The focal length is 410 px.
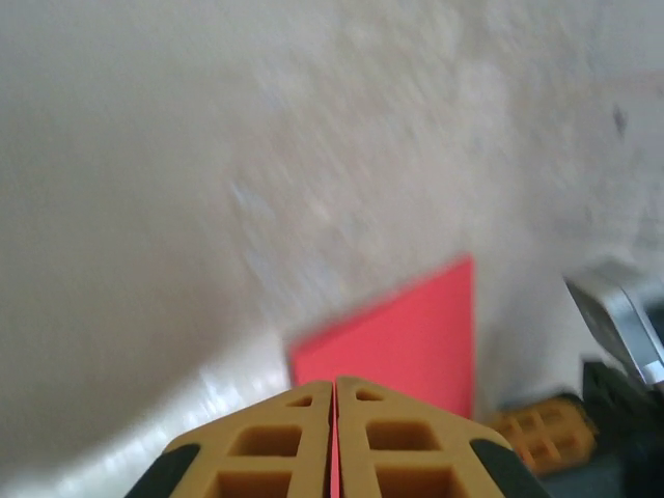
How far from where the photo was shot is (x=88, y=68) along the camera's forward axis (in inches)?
2.86

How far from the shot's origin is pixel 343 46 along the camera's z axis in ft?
0.361

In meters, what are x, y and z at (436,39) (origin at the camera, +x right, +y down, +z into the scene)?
(0.037, -0.070, 0.135)

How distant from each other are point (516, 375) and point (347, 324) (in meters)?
0.151

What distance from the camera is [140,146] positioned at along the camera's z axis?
3.18 inches

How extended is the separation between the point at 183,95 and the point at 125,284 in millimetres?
41

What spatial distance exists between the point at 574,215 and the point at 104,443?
0.266 m

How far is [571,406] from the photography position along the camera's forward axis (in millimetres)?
196

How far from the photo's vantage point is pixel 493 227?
0.182 metres

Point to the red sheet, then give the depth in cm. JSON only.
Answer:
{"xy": [404, 333], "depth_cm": 15.0}

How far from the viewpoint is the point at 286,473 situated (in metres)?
0.058

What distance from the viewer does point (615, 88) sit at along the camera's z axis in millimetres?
263

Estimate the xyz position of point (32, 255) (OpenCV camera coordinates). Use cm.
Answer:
(-5.3, 0.2, 7.2)

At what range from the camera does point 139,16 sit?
0.077 meters

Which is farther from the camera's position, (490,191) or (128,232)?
(490,191)

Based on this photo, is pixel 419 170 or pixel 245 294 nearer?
pixel 245 294

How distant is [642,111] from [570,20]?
165 mm

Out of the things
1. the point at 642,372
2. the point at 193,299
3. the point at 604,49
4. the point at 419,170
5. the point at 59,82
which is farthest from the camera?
the point at 604,49
